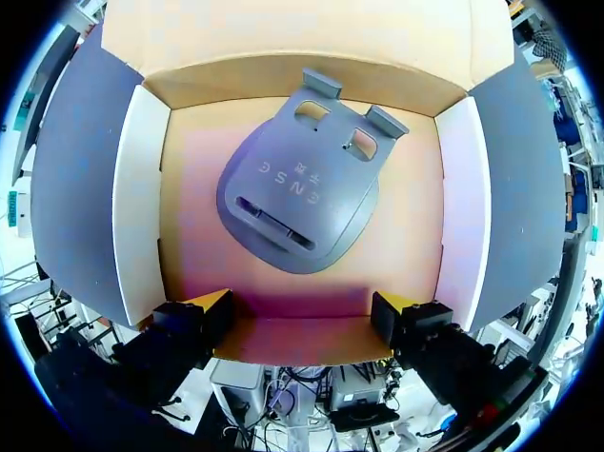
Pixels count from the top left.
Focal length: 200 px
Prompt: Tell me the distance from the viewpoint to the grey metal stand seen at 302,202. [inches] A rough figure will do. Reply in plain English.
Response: Looking through the camera, the grey metal stand seen at 302,202 is about 3 inches away.

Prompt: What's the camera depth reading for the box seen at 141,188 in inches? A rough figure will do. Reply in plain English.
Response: Looking through the camera, the box seen at 141,188 is about 3 inches away.

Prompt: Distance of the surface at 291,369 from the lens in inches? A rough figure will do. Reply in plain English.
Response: The estimated depth of the surface at 291,369 from the camera is 31 inches.

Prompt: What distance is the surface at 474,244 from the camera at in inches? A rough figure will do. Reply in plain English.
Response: The surface at 474,244 has a depth from the camera of 3 inches.

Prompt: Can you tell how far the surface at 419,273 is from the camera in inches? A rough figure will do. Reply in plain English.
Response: In camera coordinates, the surface at 419,273 has a depth of 4 inches.

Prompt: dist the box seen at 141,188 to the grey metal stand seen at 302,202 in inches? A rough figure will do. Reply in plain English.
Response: The Euclidean distance from the box seen at 141,188 to the grey metal stand seen at 302,202 measures 4 inches.

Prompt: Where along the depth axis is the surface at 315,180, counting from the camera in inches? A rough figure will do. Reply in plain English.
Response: The surface at 315,180 lies at roughly 3 inches from the camera.

